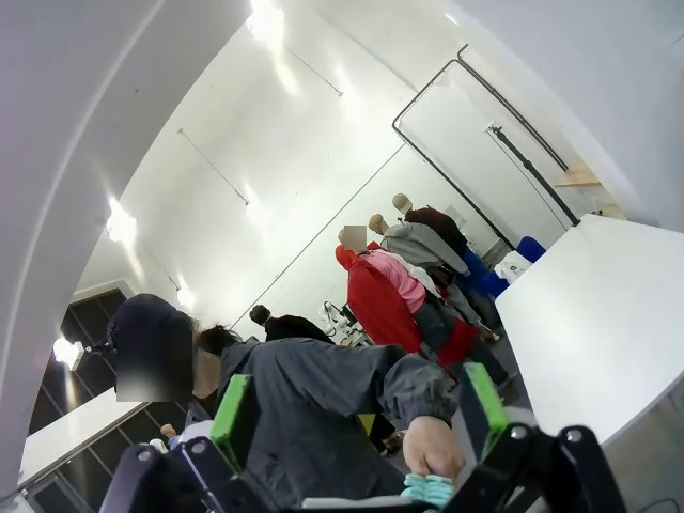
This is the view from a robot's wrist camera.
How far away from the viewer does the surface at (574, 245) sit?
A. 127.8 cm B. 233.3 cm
A

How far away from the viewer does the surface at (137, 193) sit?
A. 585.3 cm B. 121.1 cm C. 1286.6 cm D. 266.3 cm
A

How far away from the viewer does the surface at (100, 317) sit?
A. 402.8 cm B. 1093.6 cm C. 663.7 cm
C

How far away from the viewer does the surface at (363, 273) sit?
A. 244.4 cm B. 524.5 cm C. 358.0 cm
A

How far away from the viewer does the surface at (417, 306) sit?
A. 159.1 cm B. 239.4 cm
B

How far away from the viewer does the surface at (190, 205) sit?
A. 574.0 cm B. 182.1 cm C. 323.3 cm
A

